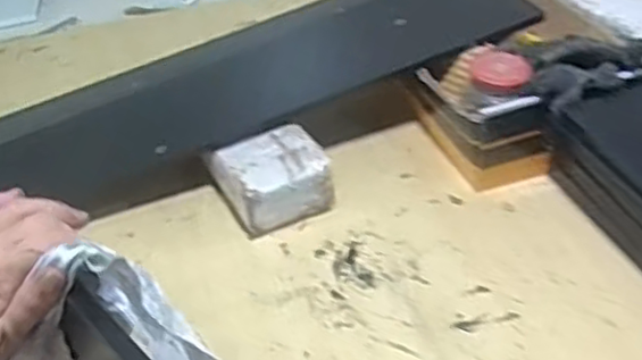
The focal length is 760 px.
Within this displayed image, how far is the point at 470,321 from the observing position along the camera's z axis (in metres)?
0.724

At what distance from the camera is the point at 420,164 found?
0.916m

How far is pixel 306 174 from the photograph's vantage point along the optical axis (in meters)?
0.813

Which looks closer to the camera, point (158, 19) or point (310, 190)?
point (310, 190)

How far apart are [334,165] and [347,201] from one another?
6.3 centimetres

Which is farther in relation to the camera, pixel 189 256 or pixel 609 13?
pixel 609 13

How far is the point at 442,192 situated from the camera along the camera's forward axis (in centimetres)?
87.4

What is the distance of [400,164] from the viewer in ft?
3.001

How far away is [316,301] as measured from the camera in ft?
2.474

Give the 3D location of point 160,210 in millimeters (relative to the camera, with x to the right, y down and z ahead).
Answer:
(-186, 36, 866)

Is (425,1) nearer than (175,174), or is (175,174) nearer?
(175,174)

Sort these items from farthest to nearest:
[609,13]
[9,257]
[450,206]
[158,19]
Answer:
[158,19] > [609,13] > [450,206] > [9,257]

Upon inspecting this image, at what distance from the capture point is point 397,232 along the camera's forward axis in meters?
0.829

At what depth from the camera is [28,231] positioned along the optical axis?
1.471ft

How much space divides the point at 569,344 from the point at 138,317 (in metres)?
0.422

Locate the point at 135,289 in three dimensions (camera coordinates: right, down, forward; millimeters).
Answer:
(-112, 66, 448)

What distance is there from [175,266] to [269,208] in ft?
0.386

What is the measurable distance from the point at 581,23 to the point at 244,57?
1.390 feet

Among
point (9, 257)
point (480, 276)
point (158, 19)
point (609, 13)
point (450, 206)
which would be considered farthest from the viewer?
point (158, 19)

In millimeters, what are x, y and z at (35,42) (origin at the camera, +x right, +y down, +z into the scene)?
(-462, -223, 1197)

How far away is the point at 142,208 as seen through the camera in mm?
860

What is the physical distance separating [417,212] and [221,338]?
269 millimetres

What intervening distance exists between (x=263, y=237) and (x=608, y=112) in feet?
1.252
